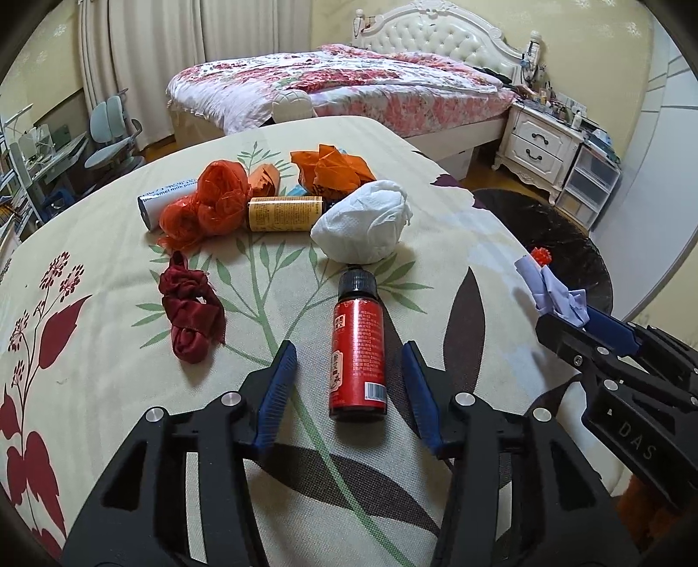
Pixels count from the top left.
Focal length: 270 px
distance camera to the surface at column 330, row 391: 102 millimeters
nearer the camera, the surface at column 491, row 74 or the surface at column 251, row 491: The surface at column 251, row 491
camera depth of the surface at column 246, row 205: 164 millimeters
